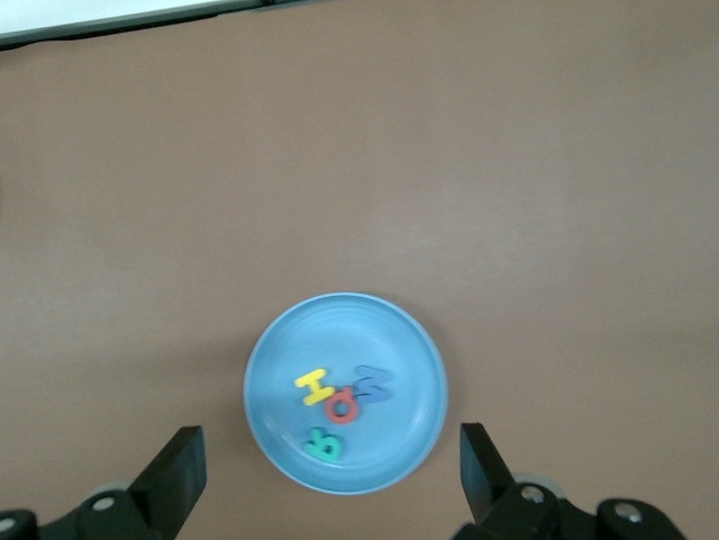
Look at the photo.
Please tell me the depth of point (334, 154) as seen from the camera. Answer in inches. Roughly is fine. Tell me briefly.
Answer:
Seen from the camera, point (334, 154) lies at a depth of 18 inches.
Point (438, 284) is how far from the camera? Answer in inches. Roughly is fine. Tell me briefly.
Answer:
The range from the camera to point (438, 284) is 18 inches.
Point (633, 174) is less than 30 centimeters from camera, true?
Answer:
Nope
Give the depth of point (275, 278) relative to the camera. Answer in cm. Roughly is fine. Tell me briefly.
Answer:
Along the camera's viewing axis, point (275, 278) is 46 centimeters out.
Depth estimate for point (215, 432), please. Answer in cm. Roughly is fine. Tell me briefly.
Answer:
The distance between the lens and point (215, 432) is 45 centimeters.
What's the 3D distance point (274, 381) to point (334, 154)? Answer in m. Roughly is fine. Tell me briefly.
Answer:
Straight-line distance, point (274, 381) to point (334, 154): 0.24 meters.
